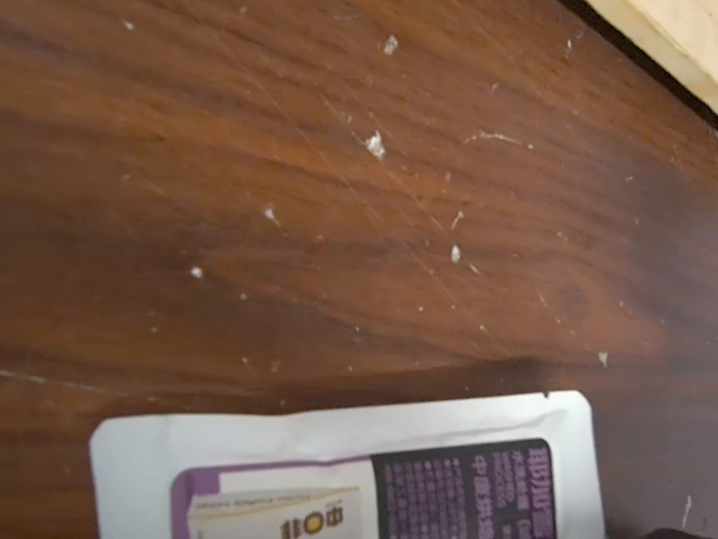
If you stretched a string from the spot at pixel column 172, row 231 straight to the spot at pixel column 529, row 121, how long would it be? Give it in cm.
approx. 11.3 centimetres

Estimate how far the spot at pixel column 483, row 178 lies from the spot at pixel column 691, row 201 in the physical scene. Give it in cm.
approx. 12.1 centimetres

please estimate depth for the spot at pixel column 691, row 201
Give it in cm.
approx. 23.0 centimetres

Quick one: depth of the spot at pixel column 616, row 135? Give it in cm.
approx. 20.0 centimetres

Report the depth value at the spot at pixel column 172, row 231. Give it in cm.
approx. 10.8 centimetres

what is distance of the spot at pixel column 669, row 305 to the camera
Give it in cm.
approx. 21.3 centimetres

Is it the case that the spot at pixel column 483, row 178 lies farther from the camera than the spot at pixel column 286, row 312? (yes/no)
yes

